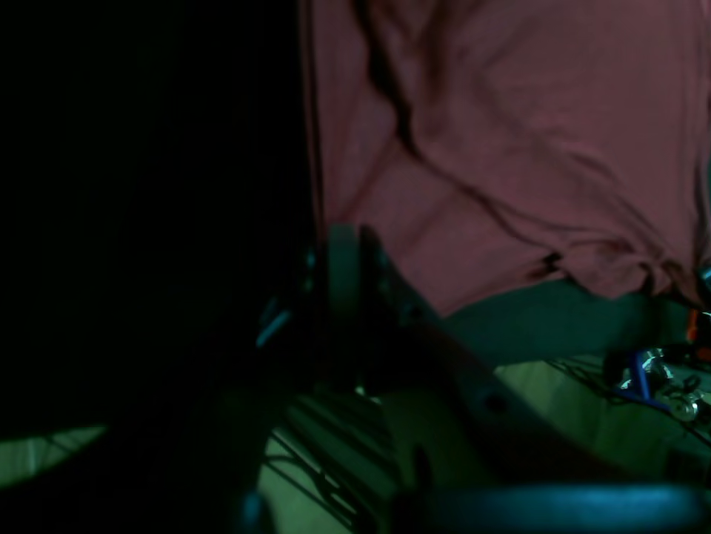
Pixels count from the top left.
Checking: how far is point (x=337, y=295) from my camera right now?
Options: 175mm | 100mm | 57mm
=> 100mm
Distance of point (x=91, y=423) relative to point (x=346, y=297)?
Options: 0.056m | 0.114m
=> 0.114m
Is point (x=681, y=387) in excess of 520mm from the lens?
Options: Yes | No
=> Yes
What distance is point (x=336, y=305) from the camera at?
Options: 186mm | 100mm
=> 100mm
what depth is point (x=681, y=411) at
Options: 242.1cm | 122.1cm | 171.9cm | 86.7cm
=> 86.7cm
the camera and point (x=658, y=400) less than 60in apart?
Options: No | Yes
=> Yes
